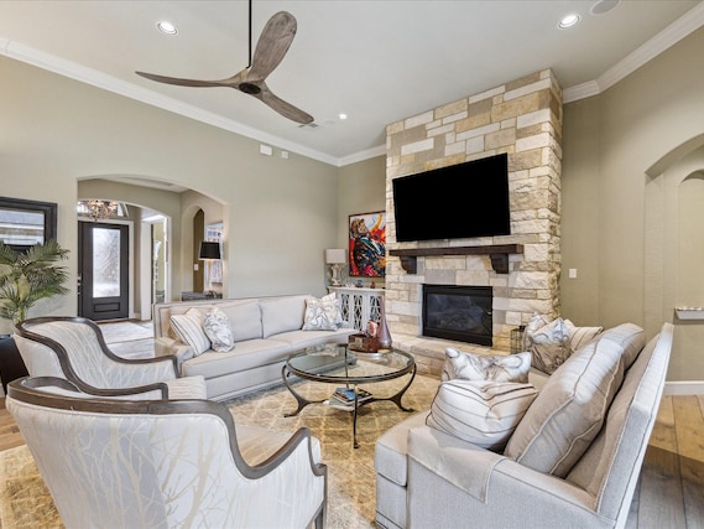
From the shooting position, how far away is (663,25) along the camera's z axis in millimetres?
2864

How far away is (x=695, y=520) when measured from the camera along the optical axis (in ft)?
5.60

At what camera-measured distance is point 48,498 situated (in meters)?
1.87

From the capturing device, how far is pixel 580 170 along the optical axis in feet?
12.6

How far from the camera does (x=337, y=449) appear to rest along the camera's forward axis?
2369mm

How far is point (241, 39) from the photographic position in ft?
10.0

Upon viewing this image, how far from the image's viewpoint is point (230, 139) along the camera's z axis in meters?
4.85

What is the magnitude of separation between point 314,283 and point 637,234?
174 inches

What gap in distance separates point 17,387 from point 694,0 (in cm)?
450

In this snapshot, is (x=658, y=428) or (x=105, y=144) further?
(x=105, y=144)

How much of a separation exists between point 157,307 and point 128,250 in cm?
563

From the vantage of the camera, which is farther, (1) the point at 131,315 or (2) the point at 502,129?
(1) the point at 131,315

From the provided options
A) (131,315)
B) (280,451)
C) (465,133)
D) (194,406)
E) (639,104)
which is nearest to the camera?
(194,406)

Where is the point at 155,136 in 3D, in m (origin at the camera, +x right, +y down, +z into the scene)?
(-2.33, -1.51, 4.13)

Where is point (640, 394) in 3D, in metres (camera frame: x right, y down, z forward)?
(0.84, 0.38, 1.00)

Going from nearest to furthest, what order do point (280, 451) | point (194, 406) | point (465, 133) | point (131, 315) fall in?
point (194, 406) < point (280, 451) < point (465, 133) < point (131, 315)

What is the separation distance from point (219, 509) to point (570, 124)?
4.72m

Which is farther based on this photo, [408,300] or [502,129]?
[408,300]

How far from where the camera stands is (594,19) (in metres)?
2.80

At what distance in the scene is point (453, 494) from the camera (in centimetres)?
129

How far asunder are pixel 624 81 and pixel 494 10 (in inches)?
70.2

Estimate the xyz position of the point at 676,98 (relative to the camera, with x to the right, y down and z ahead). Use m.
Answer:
(2.82, -1.44, 2.97)

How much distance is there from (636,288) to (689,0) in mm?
2388
